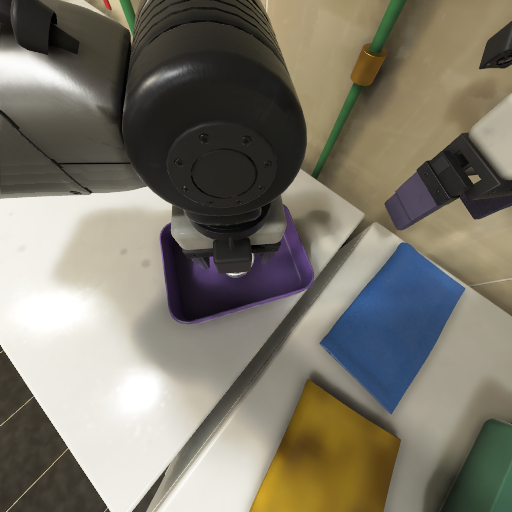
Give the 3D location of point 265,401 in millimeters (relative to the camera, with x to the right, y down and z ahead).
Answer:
(13, 194, 247)

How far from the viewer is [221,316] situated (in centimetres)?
26.4

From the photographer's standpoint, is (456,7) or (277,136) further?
(456,7)

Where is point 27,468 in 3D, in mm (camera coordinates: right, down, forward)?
(-999, 929, 812)

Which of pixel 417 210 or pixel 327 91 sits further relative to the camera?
pixel 327 91

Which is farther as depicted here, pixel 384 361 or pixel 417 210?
pixel 384 361

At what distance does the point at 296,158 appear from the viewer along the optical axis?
0.252 ft

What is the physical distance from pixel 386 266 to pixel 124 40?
381 millimetres

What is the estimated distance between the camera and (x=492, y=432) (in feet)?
0.782

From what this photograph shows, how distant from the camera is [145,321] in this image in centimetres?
27.2

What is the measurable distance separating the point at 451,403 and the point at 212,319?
1.168ft

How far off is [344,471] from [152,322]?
0.306m

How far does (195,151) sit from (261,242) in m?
0.112

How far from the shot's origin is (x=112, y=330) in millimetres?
265

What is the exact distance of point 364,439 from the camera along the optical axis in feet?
0.762

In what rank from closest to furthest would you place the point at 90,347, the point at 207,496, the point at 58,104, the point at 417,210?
the point at 58,104 → the point at 417,210 → the point at 207,496 → the point at 90,347

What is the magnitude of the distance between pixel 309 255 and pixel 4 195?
32.0 cm

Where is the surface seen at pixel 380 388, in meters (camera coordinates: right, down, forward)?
(0.168, 0.179, 0.251)

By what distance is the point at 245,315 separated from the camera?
11.18 inches

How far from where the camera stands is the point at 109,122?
62 millimetres

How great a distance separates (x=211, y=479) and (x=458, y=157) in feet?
1.360

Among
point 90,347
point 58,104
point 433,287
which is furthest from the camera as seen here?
point 433,287

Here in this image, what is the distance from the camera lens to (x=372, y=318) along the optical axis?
0.935ft
